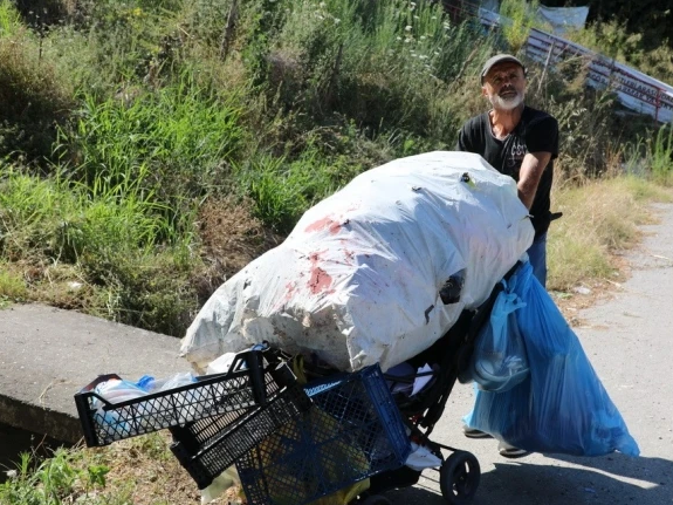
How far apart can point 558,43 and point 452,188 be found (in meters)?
14.0

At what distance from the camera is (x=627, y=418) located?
5.67 metres

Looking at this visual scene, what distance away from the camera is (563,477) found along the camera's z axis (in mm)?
4968

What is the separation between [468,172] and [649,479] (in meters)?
1.93

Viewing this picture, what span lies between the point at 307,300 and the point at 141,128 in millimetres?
4862

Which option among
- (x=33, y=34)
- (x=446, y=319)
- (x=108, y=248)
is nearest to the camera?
(x=446, y=319)

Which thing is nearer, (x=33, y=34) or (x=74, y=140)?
(x=74, y=140)

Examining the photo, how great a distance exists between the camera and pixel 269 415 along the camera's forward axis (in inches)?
144

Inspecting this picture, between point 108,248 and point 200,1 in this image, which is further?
point 200,1

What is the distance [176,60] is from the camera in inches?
377

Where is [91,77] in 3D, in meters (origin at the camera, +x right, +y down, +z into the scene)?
(-2.18, -1.55, 8.65)

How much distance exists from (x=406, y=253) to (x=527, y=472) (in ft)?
5.67

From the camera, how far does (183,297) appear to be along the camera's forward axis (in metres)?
6.71

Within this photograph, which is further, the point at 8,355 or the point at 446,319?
the point at 8,355

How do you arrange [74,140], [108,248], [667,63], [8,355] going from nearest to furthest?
[8,355] < [108,248] < [74,140] < [667,63]

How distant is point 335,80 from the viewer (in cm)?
1105

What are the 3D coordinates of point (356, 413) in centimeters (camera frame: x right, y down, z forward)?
(8, 63, 381)

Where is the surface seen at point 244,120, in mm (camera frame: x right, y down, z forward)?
(-886, -1268, 9293)

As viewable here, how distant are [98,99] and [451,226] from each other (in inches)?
205

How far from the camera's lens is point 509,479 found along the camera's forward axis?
4.90 m

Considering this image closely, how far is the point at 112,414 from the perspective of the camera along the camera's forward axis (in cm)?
344

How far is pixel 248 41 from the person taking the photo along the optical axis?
415 inches

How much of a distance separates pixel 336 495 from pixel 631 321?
4398 millimetres
